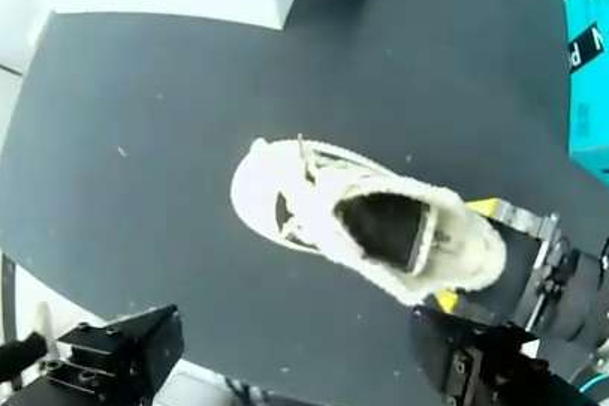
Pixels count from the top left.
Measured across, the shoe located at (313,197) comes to 0.08m.
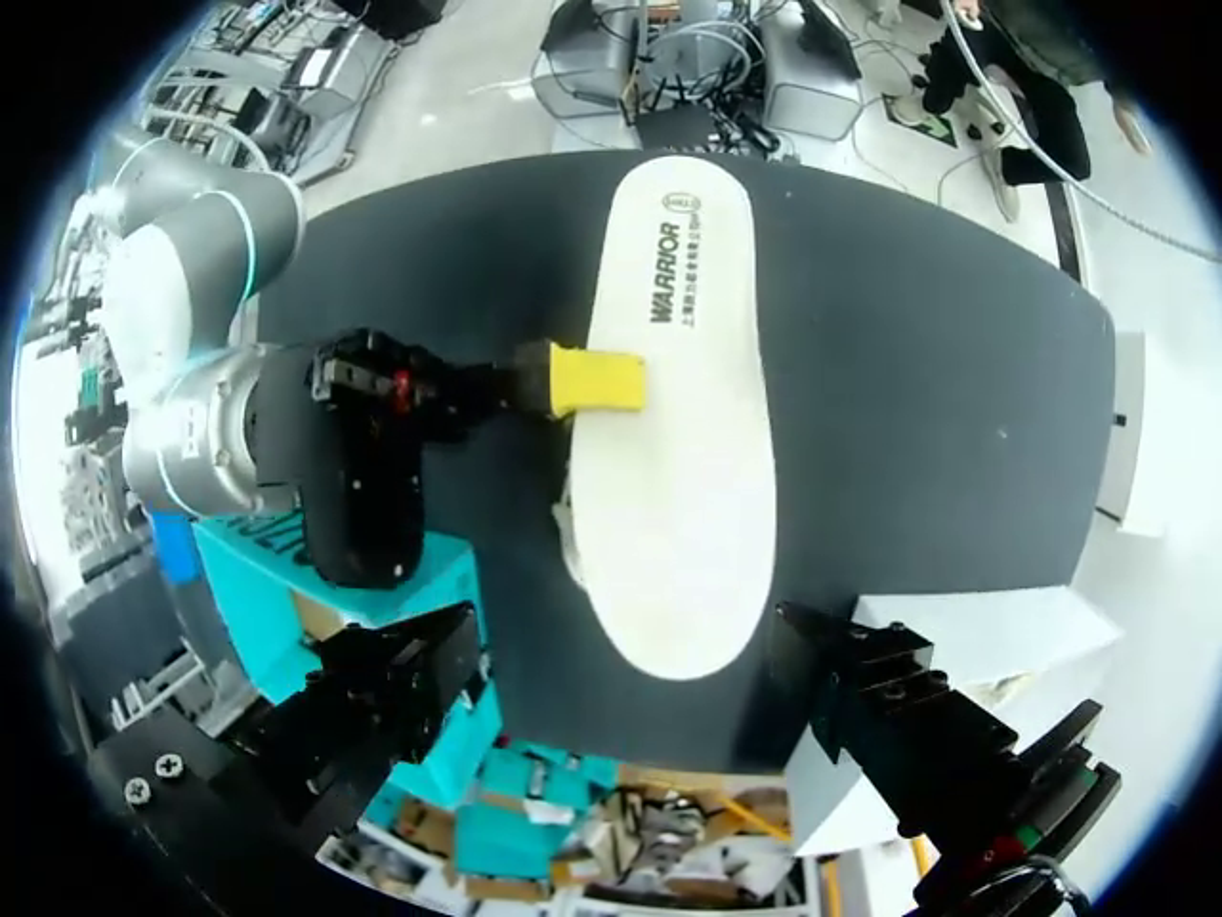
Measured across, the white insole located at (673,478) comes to 0.08m.
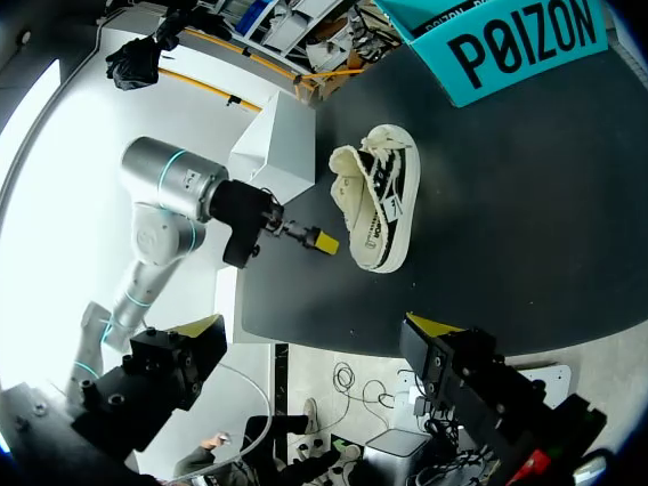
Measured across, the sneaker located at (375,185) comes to 0.13m.
